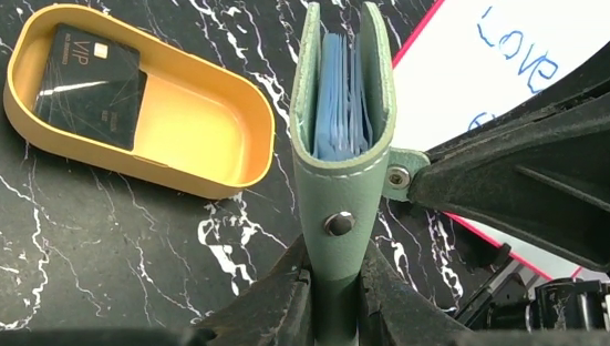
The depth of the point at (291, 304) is nine centimetres.
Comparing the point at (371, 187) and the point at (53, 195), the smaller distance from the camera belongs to the point at (371, 187).
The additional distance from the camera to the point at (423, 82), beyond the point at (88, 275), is fifteen centimetres.
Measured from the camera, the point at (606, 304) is forty-five centimetres away.
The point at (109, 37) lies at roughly thirty-seven centimetres from the camera.
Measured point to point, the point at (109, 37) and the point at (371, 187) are thirty-three centimetres apart.
